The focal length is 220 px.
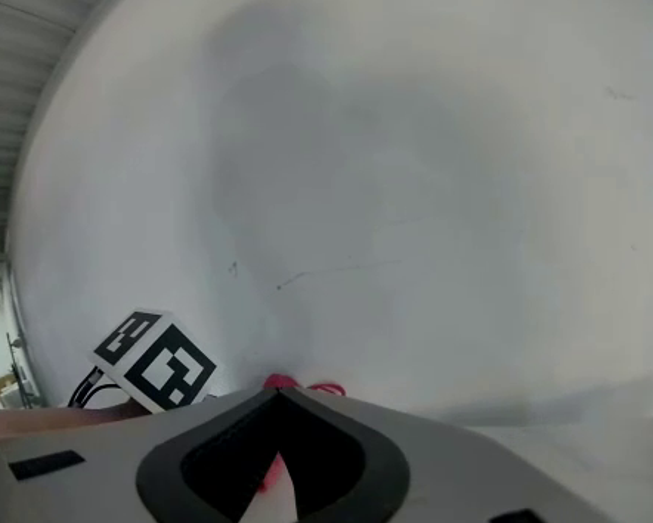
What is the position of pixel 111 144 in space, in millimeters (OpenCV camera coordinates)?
(-423, -252, 301)

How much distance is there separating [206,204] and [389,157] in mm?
226

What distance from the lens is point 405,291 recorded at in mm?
221

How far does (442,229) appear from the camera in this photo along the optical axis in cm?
20.8

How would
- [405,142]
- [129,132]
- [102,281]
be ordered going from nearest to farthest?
[405,142] < [129,132] < [102,281]

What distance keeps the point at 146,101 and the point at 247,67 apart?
0.22 m

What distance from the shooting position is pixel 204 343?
0.29m

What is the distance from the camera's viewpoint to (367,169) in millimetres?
218

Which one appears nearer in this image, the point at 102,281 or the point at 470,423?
the point at 470,423

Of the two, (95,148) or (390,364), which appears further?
(95,148)

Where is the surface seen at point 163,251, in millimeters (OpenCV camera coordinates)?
(-248, -18, 287)

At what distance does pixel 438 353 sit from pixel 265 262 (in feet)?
0.70

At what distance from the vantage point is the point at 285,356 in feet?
0.84

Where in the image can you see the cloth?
[281, 384]

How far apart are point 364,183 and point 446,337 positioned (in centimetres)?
17.6

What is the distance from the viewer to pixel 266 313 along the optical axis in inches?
10.12

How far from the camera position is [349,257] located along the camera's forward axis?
9.06 inches

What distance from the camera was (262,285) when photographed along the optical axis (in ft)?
0.84
